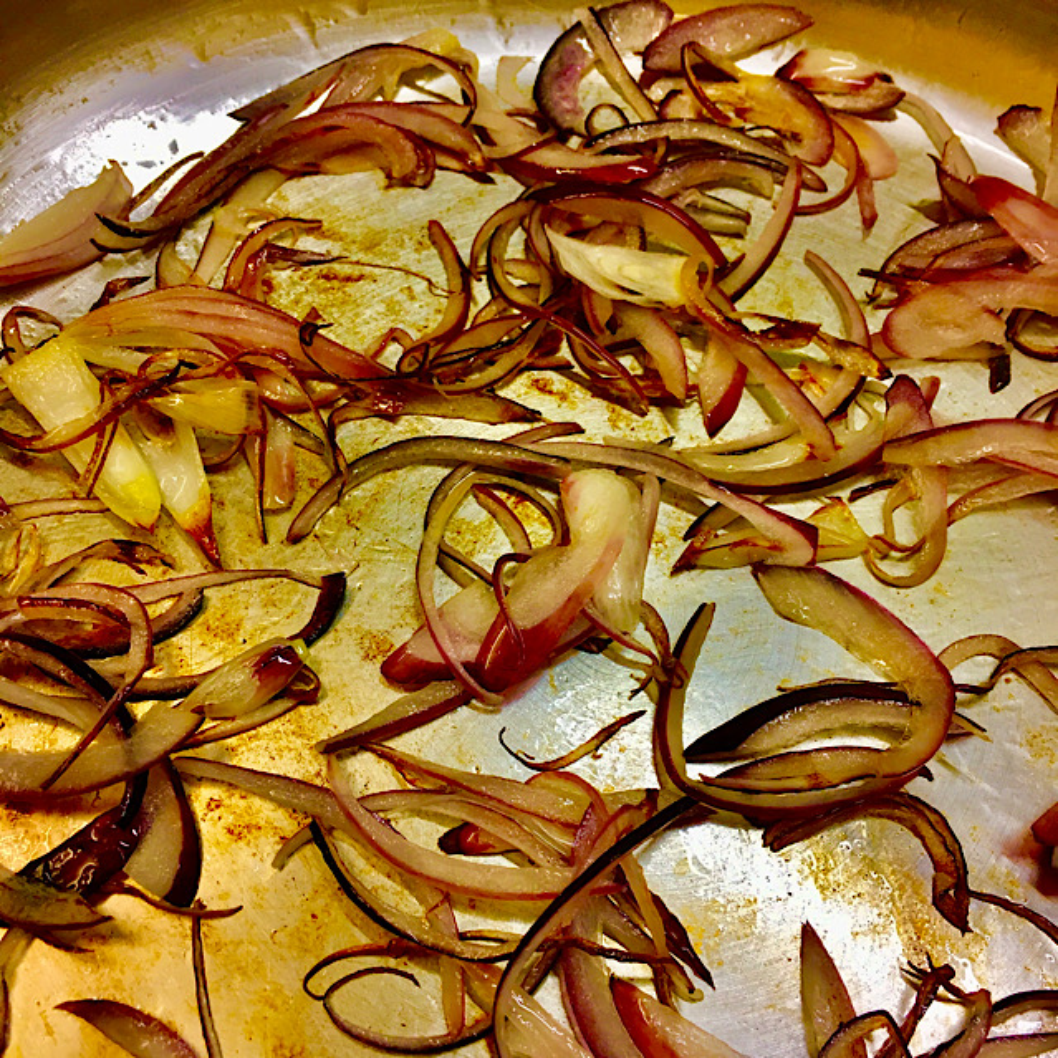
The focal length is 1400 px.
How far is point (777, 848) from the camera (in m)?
0.247
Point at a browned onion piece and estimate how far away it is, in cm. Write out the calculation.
Position in the image: (827, 762)
Endpoints: (684, 792), (919, 639)
Size in the image = sqrt((919 - 684)^2 + (792 - 639)^2) = 280 px
True size ≈ 5.0 cm
Depth = focal length * true size / size in the image = 1400 * 5.0 / 280 = 25.0 cm
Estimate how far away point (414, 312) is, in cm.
29.7
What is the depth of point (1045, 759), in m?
0.256
